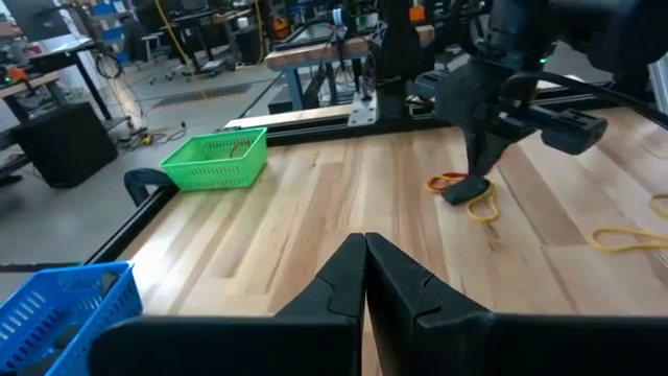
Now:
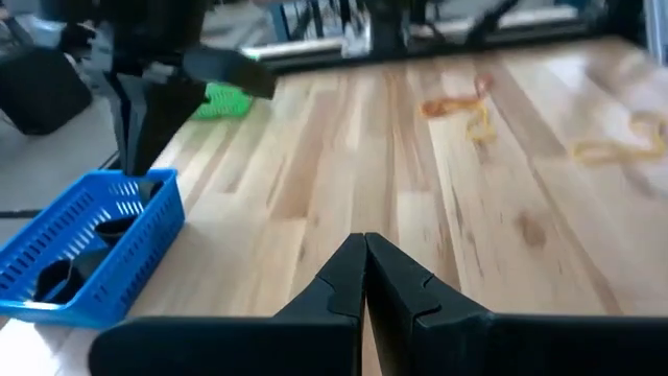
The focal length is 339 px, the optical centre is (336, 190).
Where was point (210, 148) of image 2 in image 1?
[214, 224]
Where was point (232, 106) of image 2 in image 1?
[238, 177]
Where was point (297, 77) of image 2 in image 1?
[304, 147]
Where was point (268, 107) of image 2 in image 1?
[274, 178]
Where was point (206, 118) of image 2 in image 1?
[213, 189]
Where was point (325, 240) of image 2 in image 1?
hidden
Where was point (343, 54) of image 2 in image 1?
[350, 123]
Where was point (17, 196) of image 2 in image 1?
[36, 249]
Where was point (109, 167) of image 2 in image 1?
[112, 243]
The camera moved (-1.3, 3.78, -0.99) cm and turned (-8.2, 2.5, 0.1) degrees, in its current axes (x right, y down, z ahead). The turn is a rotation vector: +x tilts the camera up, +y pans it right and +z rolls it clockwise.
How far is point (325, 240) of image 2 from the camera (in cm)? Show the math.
In image 1: hidden, so can't triangulate
Depth by eye ≈ 30.7 cm
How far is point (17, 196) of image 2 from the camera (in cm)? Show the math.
In image 1: (36, 249)
Lens distortion: small
Without the rotation = (36, 249) rotated by (8.2, -2.5, -0.1) degrees = (13, 202)
Parallax in y = 202 − 196 = 6 px, too small to triangulate
Depth by eye ≈ 215.8 cm
